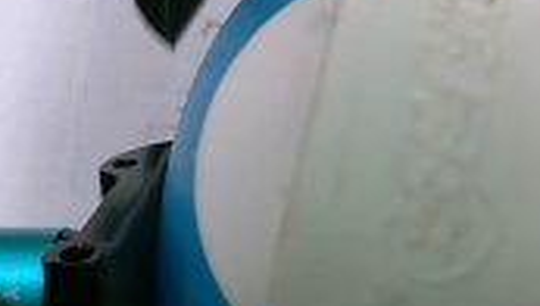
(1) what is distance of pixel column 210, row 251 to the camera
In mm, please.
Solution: 72 mm
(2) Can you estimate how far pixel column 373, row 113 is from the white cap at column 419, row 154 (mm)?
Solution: 6 mm
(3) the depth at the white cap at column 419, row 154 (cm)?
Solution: 6.2 cm
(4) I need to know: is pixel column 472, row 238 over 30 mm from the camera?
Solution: yes
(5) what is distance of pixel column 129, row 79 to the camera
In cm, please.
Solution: 34.8 cm
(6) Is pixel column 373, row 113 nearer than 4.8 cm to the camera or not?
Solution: no
